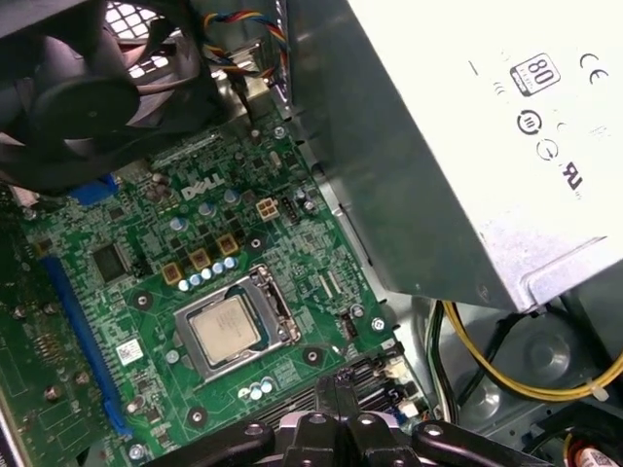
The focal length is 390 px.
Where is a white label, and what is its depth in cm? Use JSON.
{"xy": [128, 352], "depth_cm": 22.5}
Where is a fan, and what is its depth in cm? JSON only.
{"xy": [79, 119], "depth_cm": 14.0}
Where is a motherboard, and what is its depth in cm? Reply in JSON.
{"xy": [212, 291], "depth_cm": 22.4}
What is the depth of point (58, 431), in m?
0.170
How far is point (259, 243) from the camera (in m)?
0.233
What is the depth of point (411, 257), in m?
0.157
